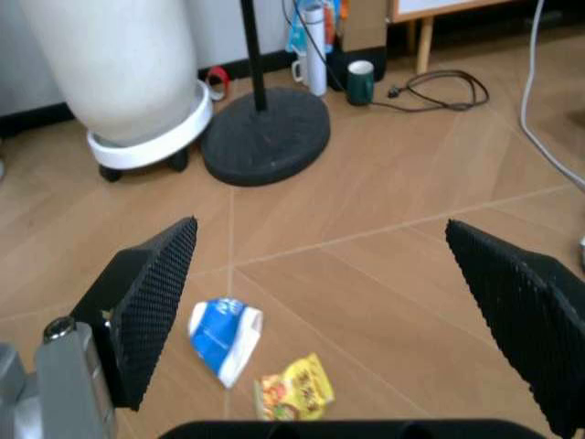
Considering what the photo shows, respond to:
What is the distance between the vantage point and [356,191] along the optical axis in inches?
28.73

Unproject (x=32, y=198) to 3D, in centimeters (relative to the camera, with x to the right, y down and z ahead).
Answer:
(-80.0, -5.6, 90.4)

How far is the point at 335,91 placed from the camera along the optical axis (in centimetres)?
106.7

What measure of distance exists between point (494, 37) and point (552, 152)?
0.635 meters

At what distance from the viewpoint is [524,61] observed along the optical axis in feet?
3.368

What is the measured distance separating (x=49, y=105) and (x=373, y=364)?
144.0cm

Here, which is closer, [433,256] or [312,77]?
[433,256]

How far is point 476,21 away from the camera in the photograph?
126.8cm

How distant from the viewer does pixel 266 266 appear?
62.3 centimetres

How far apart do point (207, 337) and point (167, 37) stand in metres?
0.574

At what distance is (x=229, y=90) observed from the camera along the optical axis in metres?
1.205

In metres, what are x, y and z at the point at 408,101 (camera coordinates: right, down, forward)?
(0.384, -0.293, 0.958)

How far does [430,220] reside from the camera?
0.642 m

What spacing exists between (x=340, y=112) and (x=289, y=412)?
0.736 m

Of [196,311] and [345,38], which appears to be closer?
[196,311]

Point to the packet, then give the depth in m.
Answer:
[222, 337], 0.490 m

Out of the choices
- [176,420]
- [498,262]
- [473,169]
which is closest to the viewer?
[498,262]

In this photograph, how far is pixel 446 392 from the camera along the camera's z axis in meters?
0.437
